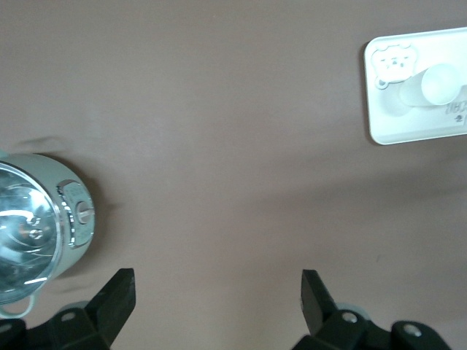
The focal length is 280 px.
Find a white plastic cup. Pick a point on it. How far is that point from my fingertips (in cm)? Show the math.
Where the fingertips would meet: pixel (218, 285), depth ≈ 16.4 cm
White plastic cup: pixel (436, 85), depth ≈ 52.3 cm
Forward = object depth - fingertip depth = 52.3 - 16.4 = 35.9 cm
Right of the fingertips ≈ 38.5 cm
Down from the fingertips ≈ -23.5 cm
Straight-line distance = √(forward² + right² + down²) = √(35.9² + 38.5² + (-23.5)²) = 57.6 cm
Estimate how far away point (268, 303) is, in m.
0.63
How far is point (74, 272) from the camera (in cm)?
59.5
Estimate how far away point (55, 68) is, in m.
0.55
